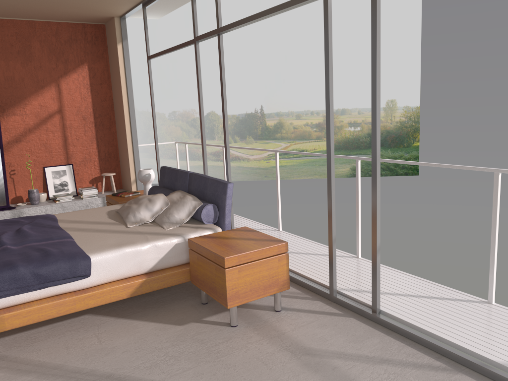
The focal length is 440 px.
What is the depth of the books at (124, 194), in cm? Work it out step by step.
Endpoints: (111, 194), (140, 194)
Physical size: about 38.2 cm
Size in the image = 140 - 111 = 29 px
Depth = focal length * physical size / size in the image = 440 * 38.2 / 29 = 579.6 cm
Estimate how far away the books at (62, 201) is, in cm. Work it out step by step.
Endpoints: (54, 201), (72, 200)
Physical size: about 29.6 cm
Size in the image = sqrt((72 - 54)^2 + (201 - 200)^2) = 18 px
Depth = focal length * physical size / size in the image = 440 * 29.6 / 18 = 723.6 cm
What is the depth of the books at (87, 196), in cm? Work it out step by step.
Endpoints: (80, 197), (98, 196)
Physical size: about 29.9 cm
Size in the image = sqrt((98 - 80)^2 + (197 - 196)^2) = 18 px
Depth = focal length * physical size / size in the image = 440 * 29.9 / 18 = 730.9 cm
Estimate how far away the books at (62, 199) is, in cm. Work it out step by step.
Endpoints: (52, 199), (74, 198)
Physical size: about 37.3 cm
Size in the image = sqrt((74 - 52)^2 + (199 - 198)^2) = 22 px
Depth = focal length * physical size / size in the image = 440 * 37.3 / 22 = 746.0 cm
